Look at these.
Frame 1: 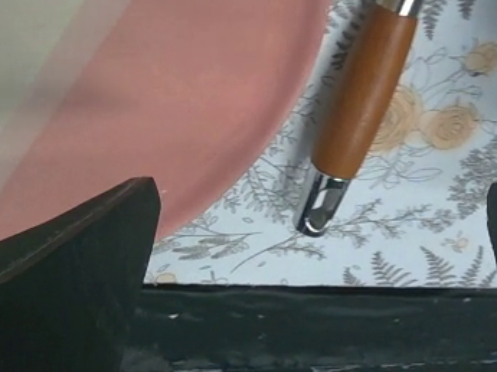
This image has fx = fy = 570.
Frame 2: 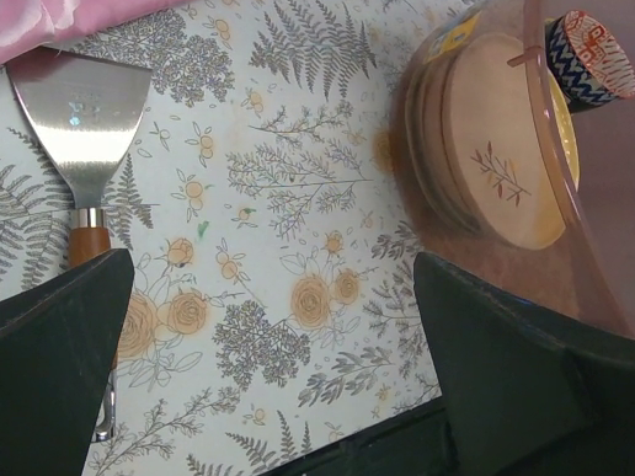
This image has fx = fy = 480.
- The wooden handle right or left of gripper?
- left
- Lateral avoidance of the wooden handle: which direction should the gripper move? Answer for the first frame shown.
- left
